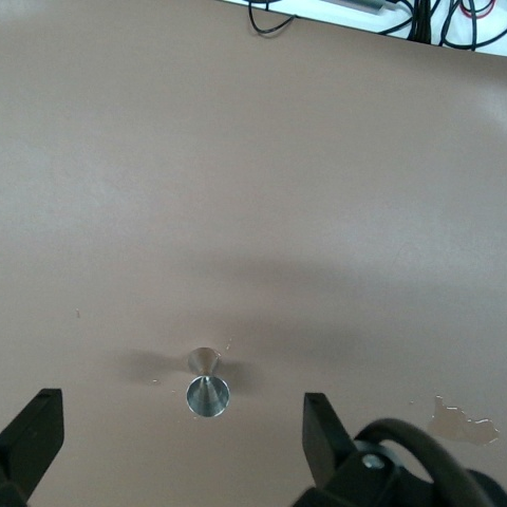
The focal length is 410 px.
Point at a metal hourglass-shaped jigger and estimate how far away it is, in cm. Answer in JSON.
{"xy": [207, 391], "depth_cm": 47.5}
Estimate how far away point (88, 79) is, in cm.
52.9
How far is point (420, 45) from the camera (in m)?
0.555
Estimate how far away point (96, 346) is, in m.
0.553
